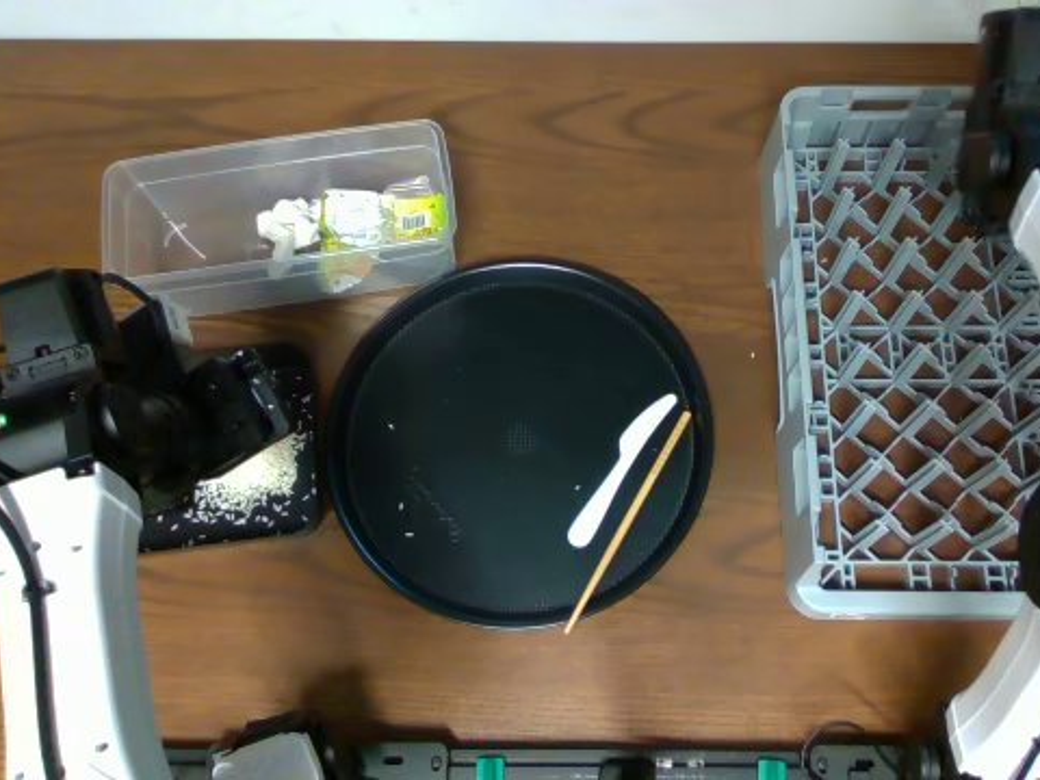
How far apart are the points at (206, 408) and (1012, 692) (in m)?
0.538
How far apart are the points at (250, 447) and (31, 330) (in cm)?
16.0
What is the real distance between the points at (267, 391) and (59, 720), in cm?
29.2
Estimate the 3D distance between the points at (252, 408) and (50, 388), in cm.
16.7
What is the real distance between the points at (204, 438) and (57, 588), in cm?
20.5
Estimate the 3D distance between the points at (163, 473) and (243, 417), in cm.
6.3
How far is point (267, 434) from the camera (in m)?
0.657
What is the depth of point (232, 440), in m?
0.654
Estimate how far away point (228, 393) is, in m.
0.653
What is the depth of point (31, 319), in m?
0.541
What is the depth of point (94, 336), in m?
0.566
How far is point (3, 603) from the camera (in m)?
0.440
